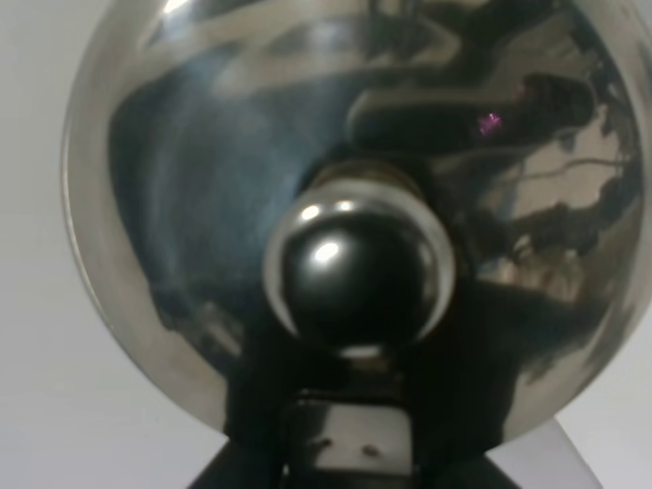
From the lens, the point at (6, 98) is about 28 cm away.
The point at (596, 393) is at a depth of 30 cm.
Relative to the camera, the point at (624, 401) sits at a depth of 29 cm.
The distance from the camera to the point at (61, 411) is 32 cm.
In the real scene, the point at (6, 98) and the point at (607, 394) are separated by 31 cm, point to point.
